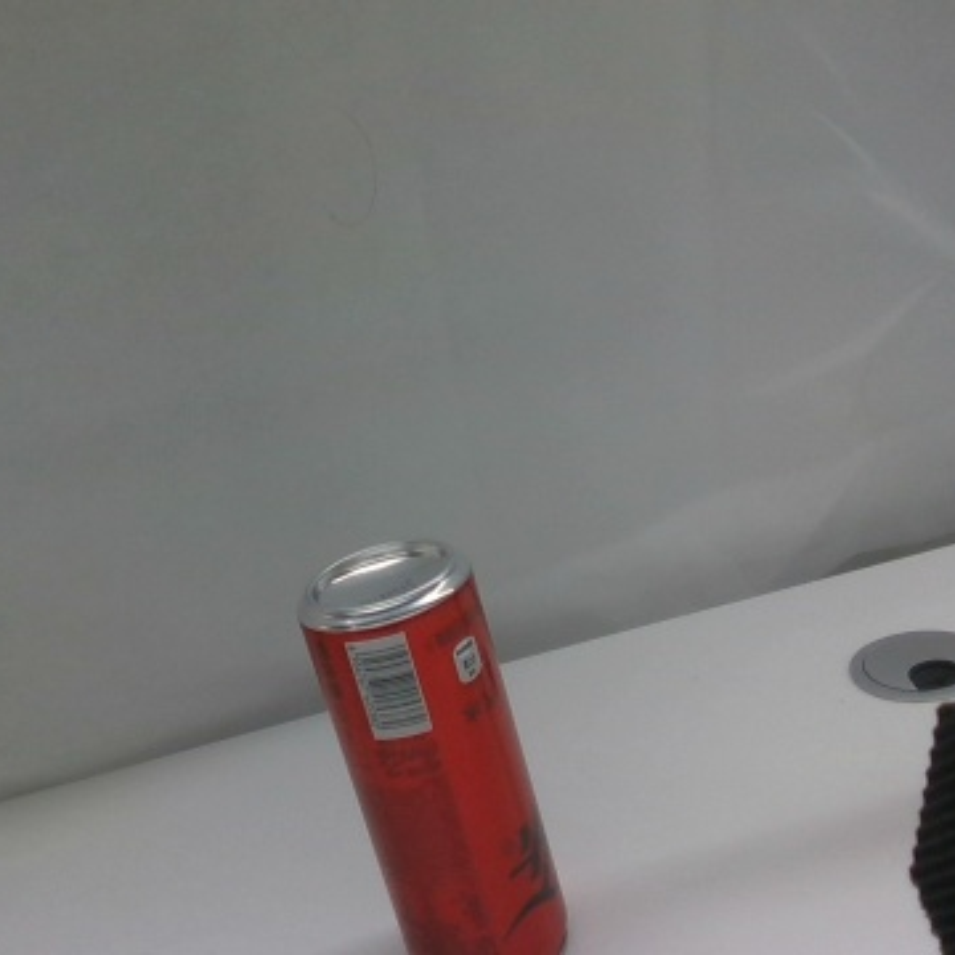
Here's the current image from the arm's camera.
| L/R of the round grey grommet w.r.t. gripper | right |
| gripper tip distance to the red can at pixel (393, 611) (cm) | 21.6 |
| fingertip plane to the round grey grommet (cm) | 34.2 |
